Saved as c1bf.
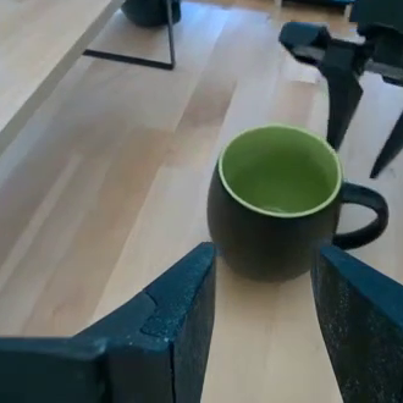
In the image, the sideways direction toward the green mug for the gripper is right.
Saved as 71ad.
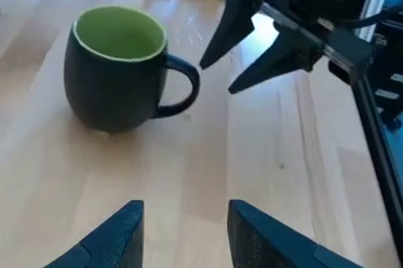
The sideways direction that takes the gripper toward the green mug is left.
